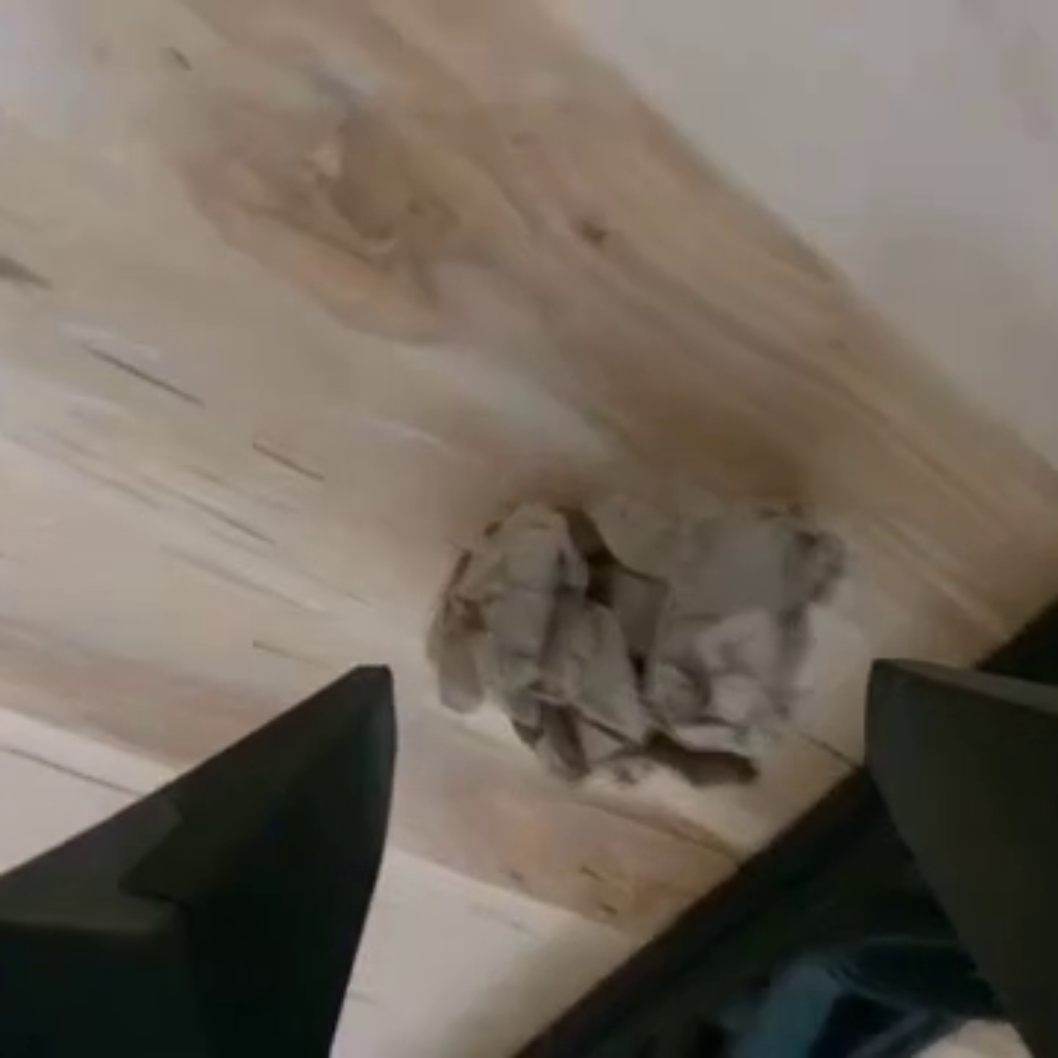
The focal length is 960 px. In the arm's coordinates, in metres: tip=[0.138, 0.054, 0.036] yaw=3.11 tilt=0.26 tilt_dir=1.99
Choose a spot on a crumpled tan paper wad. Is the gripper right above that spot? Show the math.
Crumpled tan paper wad: pixel (630, 639)
Spot straight below the gripper: (568, 472)
Offset right in the picture ≈ 0.009 m
Offset up in the picture ≈ -0.023 m
Picture right, in the arm's axes = (cos(yaw), sin(yaw)) = (cos(3.11), sin(3.11)) = (-1.000, 0.032)
Picture up, in the arm's axes = (-sin(yaw), cos(yaw)) = (-0.032, -1.000)
Move = offset right × picture right + offset up × picture up = 0.009 × (-1.000, 0.032) + (-0.023) × (-0.032, -1.000) = (-0.008, 0.023) m
Goal = tip + move = (0.138, 0.054) + (-0.008, 0.023) = (0.130, 0.077) m
Length of the move = √((-0.008)² + 0.023²) = 0.024 m
Lined up (within 0.02 m)? 0.024 ≥ 0.02, so no
